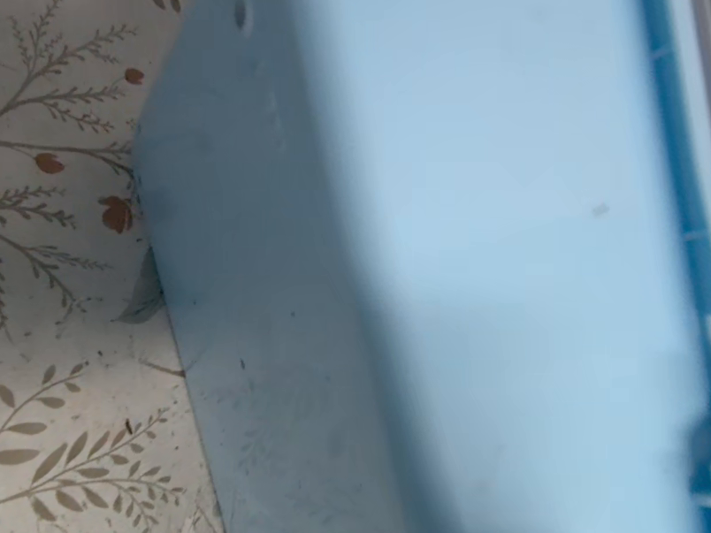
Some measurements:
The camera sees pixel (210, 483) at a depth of 205 mm.
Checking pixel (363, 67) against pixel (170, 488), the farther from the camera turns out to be pixel (170, 488).
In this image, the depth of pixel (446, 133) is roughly 93 mm.
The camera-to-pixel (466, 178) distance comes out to 94 mm.
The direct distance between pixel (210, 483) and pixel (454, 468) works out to 141 mm.
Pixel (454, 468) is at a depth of 89 mm.
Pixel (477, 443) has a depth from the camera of 91 mm.
